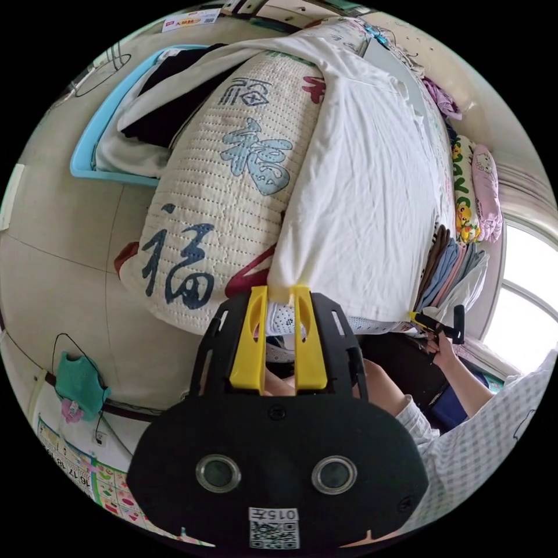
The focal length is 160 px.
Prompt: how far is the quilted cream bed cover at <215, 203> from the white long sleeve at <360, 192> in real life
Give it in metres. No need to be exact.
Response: ~0.21 metres

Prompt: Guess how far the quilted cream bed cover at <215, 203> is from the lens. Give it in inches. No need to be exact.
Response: ~6 inches

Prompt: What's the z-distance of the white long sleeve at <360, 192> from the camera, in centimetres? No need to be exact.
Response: ~21 centimetres

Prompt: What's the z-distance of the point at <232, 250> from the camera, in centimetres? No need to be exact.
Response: ~18 centimetres

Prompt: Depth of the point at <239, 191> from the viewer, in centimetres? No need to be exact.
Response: ~16 centimetres

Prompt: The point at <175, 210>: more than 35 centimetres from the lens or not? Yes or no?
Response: no

